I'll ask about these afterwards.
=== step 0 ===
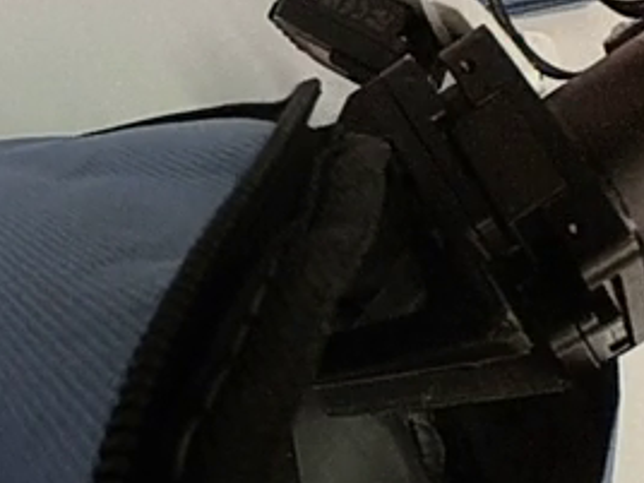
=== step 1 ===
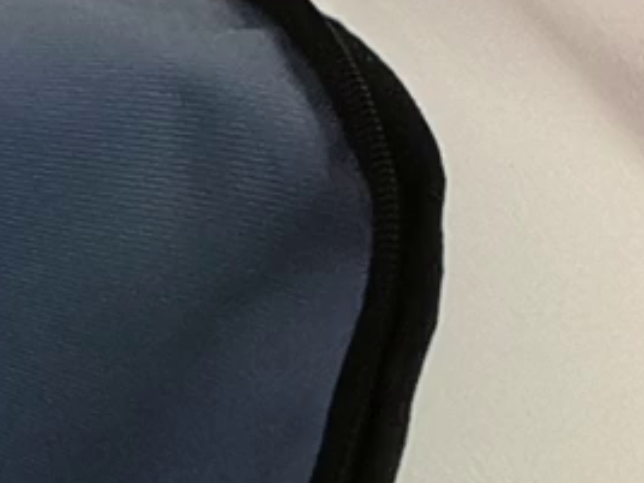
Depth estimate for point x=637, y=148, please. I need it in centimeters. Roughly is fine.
43 cm.
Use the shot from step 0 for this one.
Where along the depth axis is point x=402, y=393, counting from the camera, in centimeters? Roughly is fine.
18 cm.
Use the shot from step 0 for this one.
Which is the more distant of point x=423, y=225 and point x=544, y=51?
Point x=544, y=51.
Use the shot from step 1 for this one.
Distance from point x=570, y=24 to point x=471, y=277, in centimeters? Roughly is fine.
19 cm.
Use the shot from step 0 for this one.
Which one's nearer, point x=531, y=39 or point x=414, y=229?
Point x=414, y=229.
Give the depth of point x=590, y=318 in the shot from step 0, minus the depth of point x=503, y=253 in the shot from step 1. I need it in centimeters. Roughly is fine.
-20 cm.
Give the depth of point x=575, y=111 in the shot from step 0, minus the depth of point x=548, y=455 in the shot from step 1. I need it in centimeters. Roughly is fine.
-15 cm.
